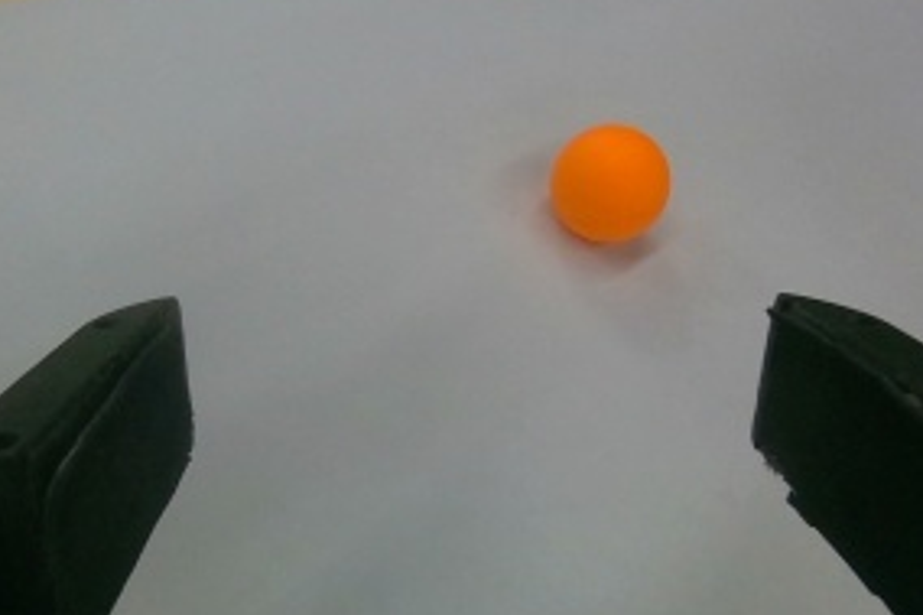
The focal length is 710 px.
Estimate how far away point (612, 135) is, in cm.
22.9
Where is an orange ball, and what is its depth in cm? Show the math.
Pixel: (612, 170)
Opposite edges: (567, 226), (652, 141)
Apparent size = √((652 - 567)² + (226 - 141)²) = 120 px
Physical size ≈ 3.8 cm
Depth = focal length × physical size / apparent size = 710 × 3.8 / 120 = 22.5 cm
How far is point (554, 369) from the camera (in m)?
0.215
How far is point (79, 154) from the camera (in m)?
0.236
